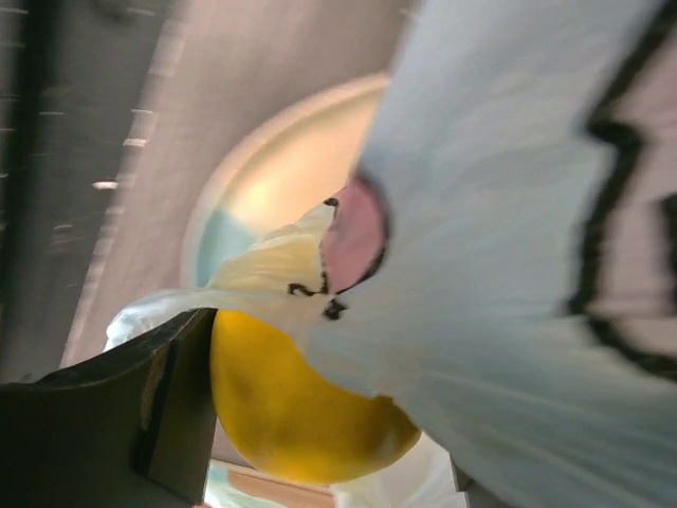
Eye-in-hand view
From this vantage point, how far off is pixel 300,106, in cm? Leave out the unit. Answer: 13.4
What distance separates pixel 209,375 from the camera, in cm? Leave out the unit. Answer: 11.3
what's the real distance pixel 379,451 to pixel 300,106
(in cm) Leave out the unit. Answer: 10.5
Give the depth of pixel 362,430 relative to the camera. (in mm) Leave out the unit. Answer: 100
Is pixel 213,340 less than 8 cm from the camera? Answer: No
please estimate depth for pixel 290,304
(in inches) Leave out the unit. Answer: 4.1
